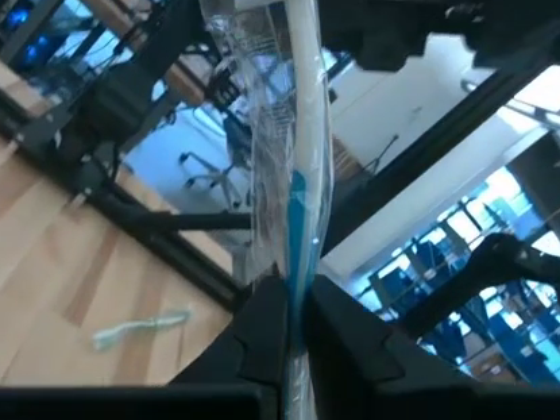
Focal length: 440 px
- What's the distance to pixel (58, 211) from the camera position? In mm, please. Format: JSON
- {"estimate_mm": 543}
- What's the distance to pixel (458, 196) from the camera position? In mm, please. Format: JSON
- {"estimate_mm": 4467}
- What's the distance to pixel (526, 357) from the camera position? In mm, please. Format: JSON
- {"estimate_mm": 4492}
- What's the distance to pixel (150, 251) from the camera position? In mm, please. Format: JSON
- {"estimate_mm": 651}
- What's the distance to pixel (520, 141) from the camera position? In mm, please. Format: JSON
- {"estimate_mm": 4244}
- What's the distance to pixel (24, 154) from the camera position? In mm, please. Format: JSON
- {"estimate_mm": 564}
